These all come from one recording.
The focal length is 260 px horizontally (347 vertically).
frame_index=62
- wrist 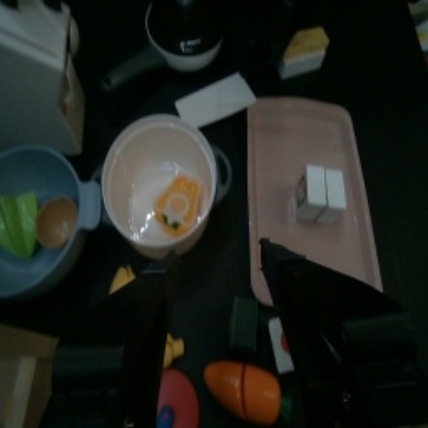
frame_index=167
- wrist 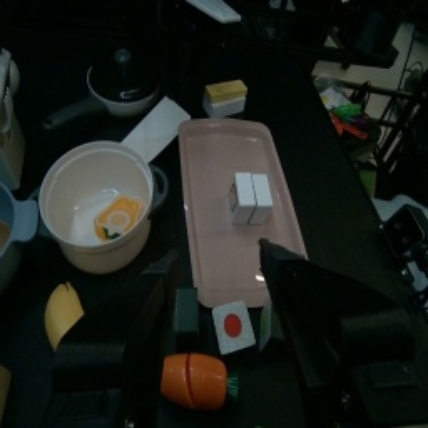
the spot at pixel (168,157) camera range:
419mm
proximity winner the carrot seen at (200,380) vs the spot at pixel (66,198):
the carrot seen at (200,380)
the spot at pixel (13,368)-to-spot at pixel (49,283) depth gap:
43mm
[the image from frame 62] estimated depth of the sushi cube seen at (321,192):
304mm
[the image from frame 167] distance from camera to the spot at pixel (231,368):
275mm
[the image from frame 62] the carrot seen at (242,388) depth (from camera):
237mm
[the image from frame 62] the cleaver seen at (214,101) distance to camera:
392mm
